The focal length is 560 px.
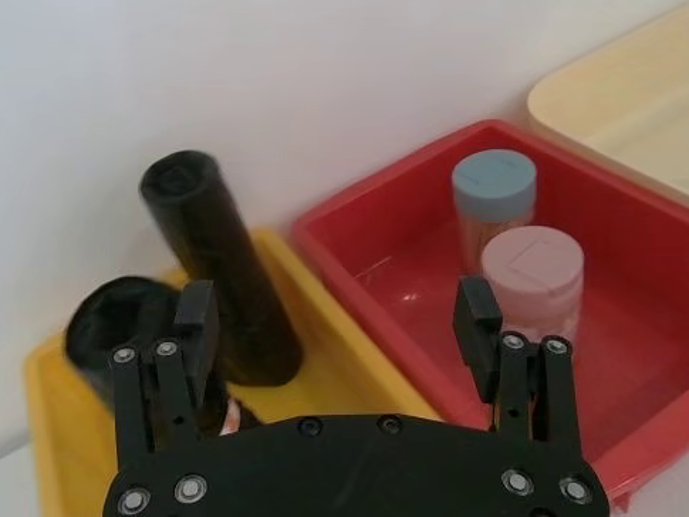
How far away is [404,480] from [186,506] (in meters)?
0.041

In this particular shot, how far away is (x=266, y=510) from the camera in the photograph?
0.334 ft

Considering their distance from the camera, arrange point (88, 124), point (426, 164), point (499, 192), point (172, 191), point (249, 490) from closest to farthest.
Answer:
point (249, 490) < point (172, 191) < point (88, 124) < point (499, 192) < point (426, 164)

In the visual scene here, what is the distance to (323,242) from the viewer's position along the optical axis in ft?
1.305

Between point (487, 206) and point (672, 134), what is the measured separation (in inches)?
9.55

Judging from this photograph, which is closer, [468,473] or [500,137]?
[468,473]

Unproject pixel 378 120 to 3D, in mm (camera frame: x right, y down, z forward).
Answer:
(24, -97, 391)

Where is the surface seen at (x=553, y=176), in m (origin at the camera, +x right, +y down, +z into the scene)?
(0.141, -0.055, 0.383)

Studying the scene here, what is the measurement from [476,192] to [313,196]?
0.114 m

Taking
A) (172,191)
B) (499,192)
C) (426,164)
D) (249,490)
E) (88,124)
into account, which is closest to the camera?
(249,490)

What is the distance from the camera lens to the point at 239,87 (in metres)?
0.331

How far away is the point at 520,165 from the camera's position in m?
0.355

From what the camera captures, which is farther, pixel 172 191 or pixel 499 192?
pixel 499 192

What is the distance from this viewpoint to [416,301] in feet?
1.320

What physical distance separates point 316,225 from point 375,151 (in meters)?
0.070

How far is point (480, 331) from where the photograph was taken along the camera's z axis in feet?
0.527

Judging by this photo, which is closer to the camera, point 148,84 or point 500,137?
point 148,84

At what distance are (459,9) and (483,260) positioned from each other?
184mm

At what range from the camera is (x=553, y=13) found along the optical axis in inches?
16.46

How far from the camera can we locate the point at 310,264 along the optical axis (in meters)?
0.373

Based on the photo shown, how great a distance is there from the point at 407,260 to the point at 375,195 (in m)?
0.061

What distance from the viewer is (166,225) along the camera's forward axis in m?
0.276

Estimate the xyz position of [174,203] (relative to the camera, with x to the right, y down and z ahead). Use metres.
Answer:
(-0.082, -0.026, 0.264)
